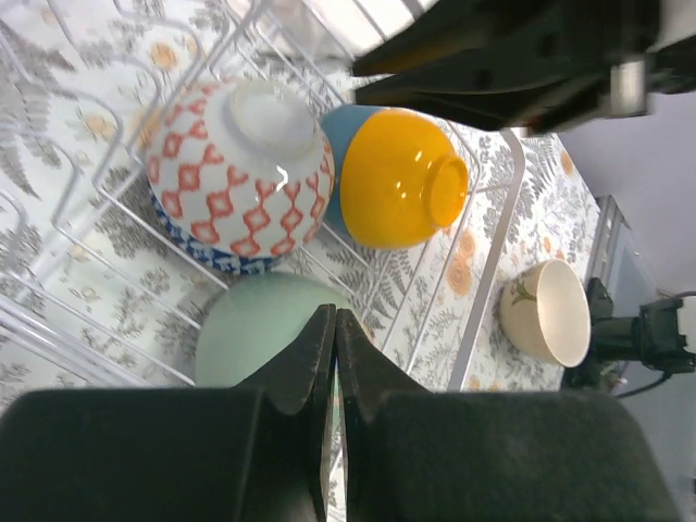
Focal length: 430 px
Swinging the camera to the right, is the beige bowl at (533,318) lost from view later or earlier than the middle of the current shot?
Later

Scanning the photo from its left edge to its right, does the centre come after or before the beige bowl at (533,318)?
Before

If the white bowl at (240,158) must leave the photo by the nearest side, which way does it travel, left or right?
Left

